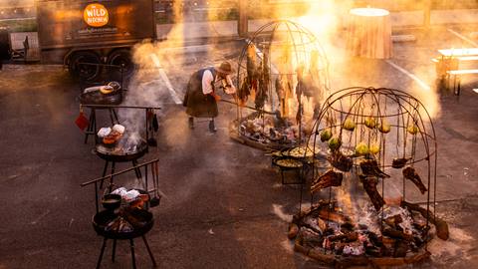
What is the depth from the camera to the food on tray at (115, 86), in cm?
1451.6
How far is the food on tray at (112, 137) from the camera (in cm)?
1150.8
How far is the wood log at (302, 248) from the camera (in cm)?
1001.6
